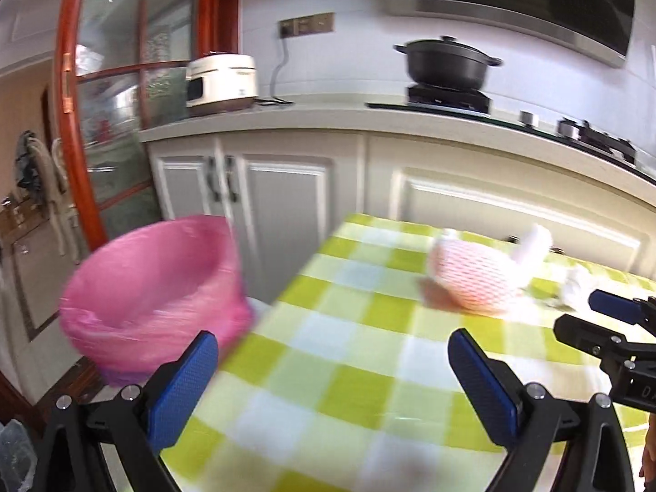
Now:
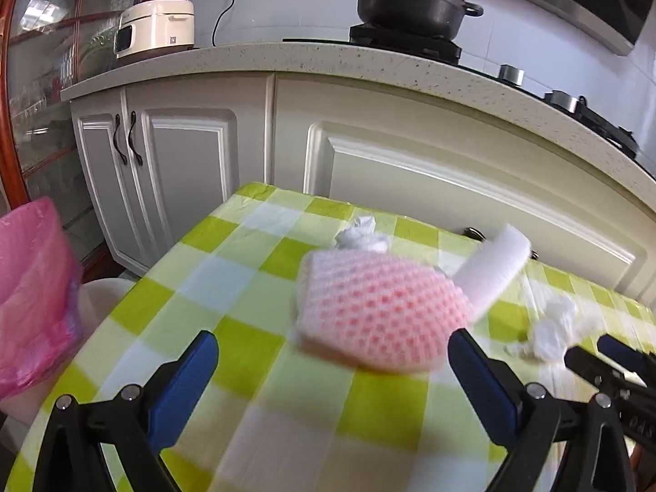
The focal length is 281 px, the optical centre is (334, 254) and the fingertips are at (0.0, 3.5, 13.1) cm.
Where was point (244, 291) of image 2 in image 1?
[380, 279]
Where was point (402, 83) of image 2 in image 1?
[457, 138]
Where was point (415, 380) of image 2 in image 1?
[495, 318]
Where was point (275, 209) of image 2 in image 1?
[380, 231]
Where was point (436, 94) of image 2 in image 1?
[480, 144]
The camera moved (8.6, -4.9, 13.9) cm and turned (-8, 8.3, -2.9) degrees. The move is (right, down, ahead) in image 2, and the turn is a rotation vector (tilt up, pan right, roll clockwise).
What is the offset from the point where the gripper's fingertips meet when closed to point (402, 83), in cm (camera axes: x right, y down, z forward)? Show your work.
Same point in image 1: (457, 138)
Lens distortion: too large to triangulate
Estimated depth ≈ 26.0 cm
Right of the camera ≈ 7.5 cm
Down from the camera ≈ -18.8 cm
From the fingertips = (right, down, depth) - fingertips = (7.5, -18.8, 26.0) - (0.0, 3.5, 13.1) = (7.5, -22.3, 12.9) cm
Between the fingers? no
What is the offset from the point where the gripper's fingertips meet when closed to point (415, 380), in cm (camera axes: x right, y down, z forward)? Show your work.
Same point in image 1: (495, 318)
Lens distortion: large, but it has little effect on this depth
With the camera's turn undone = (495, 318) rotated by (8, -8.3, 2.9) degrees = (440, 281)
Shift in y = 281 - 380 = -99 px
Pixels from centre = 281 - 254 = 27 px
Depth = (focal length · move down - pixels from centre · move ahead) / shift = (281 · (-4.9) - 27 · 13.9) / (-99) = (-1376.9 - 375.3) / (-99) = -1752.2 / (-99) = 17.7 cm
Right of the camera ≈ 5.7 cm
Down from the camera ≈ 8.8 cm
From the fingertips = (right, down, depth) - fingertips = (5.7, 8.8, 17.7) - (0.0, 3.5, 13.1) = (5.7, 5.3, 4.6) cm
Between the fingers? no
